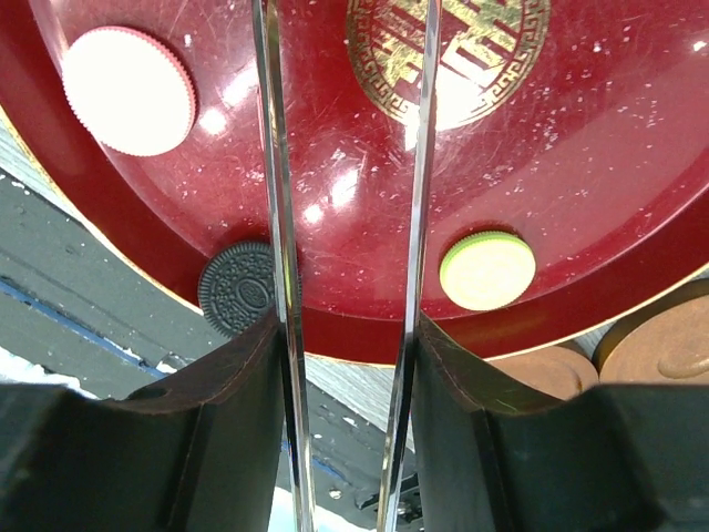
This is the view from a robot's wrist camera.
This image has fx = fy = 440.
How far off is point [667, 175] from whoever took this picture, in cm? The camera is 18.6 cm from point [667, 175].
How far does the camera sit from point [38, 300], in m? 0.222 m from the camera.
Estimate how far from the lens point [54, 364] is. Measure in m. Looks like 0.247 m.
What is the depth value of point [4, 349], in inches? That's 9.4 in.
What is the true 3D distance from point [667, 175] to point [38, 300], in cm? It's about 30.7 cm.
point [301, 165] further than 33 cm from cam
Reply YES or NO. NO.
